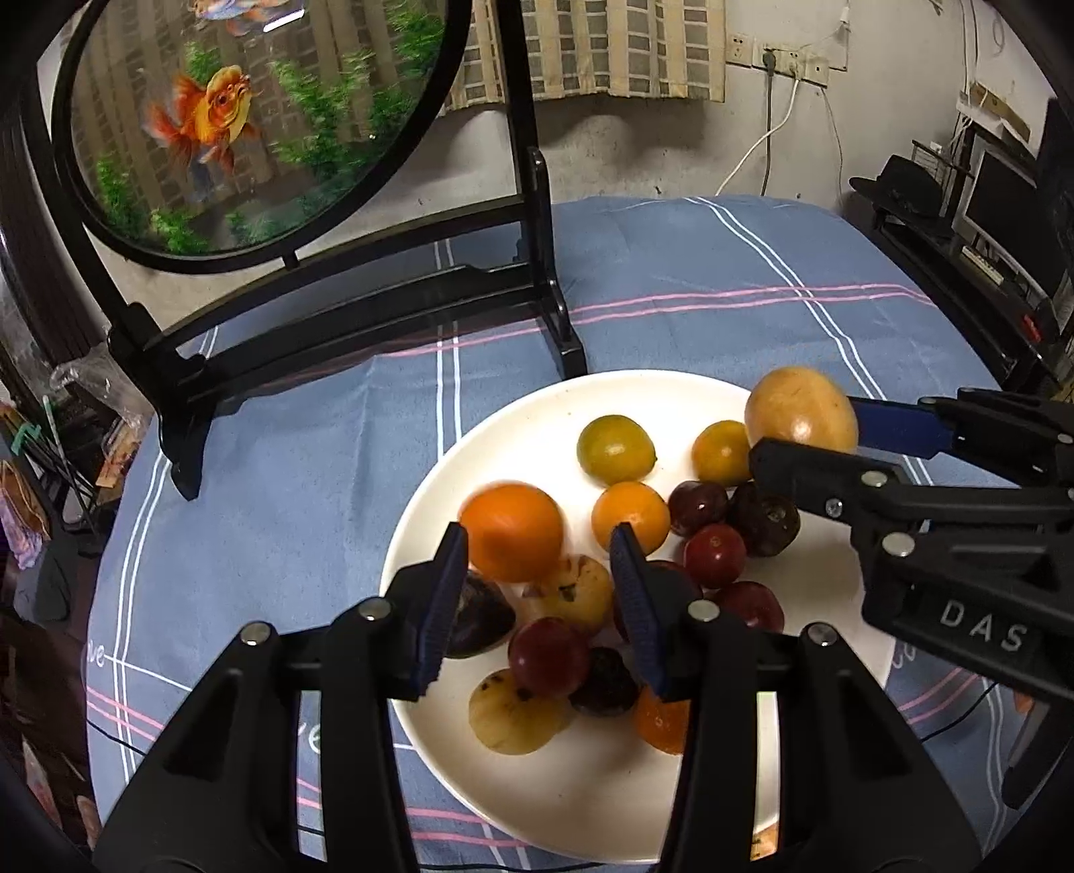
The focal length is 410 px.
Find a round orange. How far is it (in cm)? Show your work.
Position in the image: (628, 501)
Edge pixels: (591, 513), (670, 521)
Apparent size = √((670 - 591)² + (521 - 513)²) = 79 px
Actual size ≈ 3.7 cm
Depth = focal length · actual size / apparent size = 410 · 3.7 / 79 = 19.2 cm
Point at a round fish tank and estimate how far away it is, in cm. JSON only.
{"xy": [319, 104], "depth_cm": 15.8}
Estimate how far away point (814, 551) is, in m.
0.179
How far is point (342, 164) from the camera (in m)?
0.193
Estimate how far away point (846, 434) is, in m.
0.106
